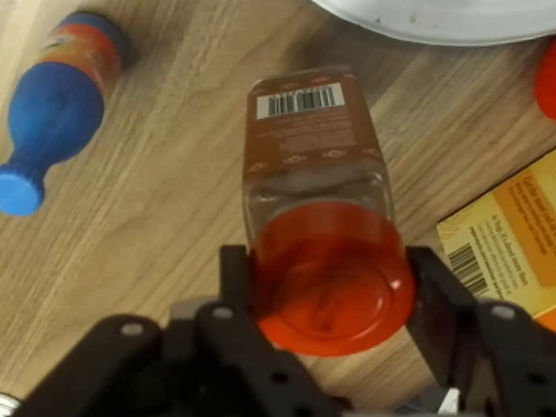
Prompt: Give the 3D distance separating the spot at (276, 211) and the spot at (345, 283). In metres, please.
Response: 0.031

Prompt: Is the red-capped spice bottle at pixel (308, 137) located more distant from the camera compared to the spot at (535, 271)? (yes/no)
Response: no

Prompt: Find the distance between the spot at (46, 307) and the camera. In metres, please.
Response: 0.373

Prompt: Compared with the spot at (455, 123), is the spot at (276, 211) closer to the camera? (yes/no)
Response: yes

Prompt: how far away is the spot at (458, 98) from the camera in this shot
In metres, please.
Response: 0.282

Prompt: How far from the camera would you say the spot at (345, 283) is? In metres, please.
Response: 0.154

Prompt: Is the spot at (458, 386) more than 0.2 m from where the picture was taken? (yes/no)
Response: no

